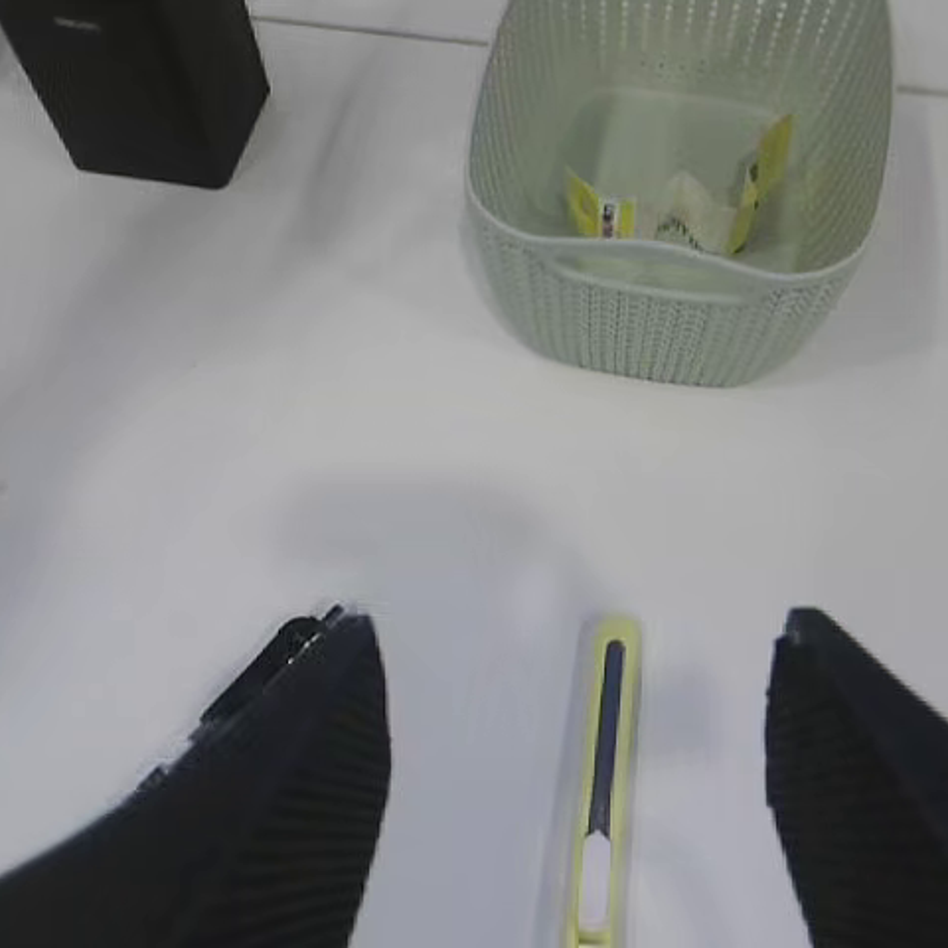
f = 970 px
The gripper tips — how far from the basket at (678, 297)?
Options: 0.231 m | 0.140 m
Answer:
0.231 m
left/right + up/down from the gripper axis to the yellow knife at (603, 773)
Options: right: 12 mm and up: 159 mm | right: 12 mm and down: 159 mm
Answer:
right: 12 mm and down: 159 mm
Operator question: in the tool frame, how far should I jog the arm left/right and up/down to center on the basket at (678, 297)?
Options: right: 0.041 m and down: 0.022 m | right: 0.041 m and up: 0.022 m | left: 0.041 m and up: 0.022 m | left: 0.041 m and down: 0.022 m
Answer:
right: 0.041 m and down: 0.022 m
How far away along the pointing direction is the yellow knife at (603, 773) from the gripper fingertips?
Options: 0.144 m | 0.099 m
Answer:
0.144 m
